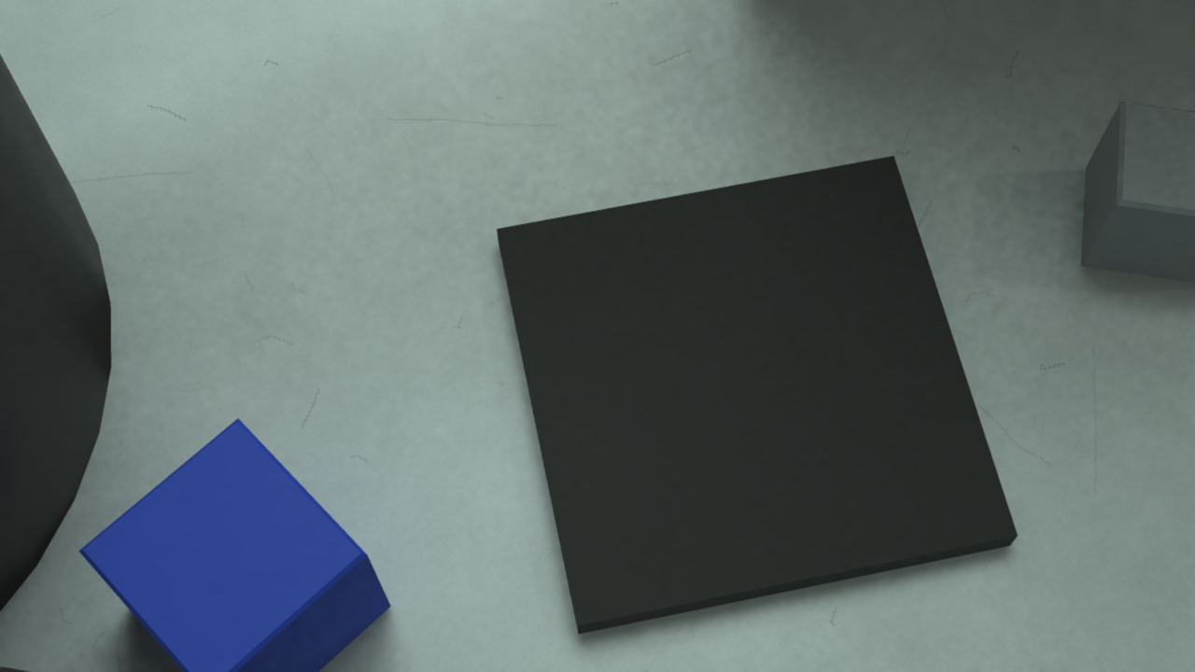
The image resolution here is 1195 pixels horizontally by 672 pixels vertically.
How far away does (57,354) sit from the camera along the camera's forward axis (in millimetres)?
349

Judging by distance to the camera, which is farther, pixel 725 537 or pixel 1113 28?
pixel 1113 28

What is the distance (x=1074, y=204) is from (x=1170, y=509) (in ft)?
0.263

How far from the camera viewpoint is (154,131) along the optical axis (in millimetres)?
416

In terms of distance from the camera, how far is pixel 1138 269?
0.394 metres

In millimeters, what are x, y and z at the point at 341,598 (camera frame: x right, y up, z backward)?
(-53, -54, -334)

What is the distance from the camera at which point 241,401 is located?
38.5cm

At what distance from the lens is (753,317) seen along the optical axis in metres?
0.384

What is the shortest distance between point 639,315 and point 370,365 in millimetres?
65

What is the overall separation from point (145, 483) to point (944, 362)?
0.187 metres

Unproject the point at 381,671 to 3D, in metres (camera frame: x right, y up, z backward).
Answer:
(-0.047, -0.074, -0.358)

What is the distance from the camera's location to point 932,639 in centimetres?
36.0

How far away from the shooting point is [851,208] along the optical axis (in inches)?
15.61

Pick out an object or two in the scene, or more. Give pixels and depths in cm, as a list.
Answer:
- tile (747, 394): 37.6 cm

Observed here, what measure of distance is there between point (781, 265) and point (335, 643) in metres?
0.136

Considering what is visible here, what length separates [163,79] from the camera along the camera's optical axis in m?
0.422

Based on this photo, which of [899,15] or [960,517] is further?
[899,15]

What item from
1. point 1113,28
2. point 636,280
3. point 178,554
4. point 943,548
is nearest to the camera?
point 178,554
